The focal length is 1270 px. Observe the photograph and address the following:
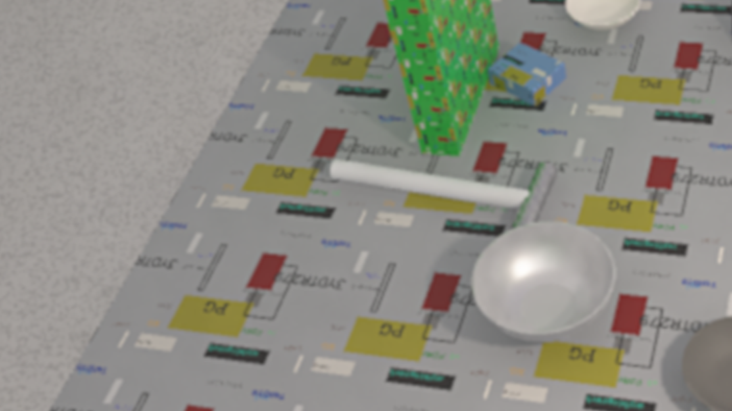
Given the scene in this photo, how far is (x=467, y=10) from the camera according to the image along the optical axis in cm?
160.5

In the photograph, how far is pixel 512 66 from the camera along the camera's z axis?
1.687 metres

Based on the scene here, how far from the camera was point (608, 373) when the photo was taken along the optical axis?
1.357 metres

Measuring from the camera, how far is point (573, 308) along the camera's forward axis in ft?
4.664

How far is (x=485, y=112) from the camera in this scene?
1.678 m

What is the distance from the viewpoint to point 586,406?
133.6cm

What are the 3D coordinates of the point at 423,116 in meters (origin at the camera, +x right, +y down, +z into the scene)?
(0.073, -0.112, 1.594)

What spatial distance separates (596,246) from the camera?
1.418m

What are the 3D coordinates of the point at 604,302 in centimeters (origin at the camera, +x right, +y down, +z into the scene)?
(25.5, 10.5, 135.1)

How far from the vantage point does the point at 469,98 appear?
1.648 meters

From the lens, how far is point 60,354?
2.475m
